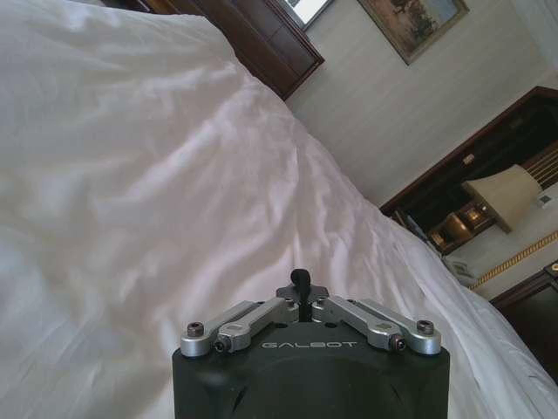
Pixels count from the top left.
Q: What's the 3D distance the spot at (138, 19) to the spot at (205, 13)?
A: 2.144 m.
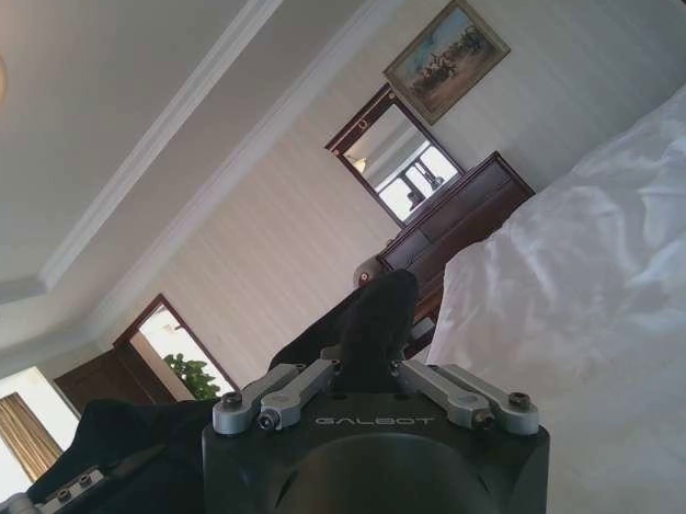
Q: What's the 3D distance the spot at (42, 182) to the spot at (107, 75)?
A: 0.841 m.
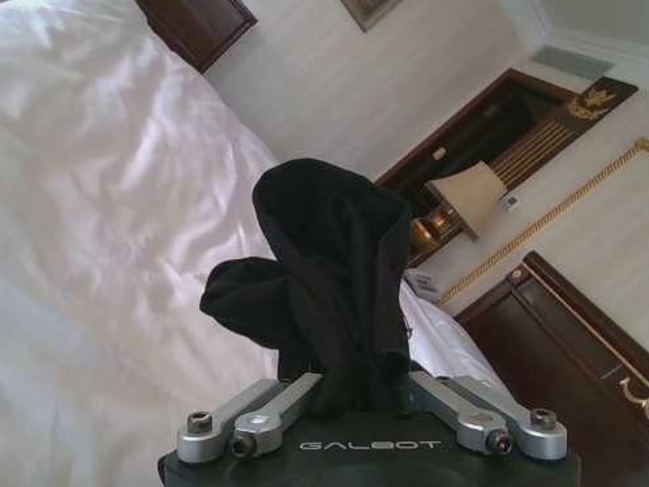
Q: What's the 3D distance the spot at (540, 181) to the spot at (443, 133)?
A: 1.130 m.
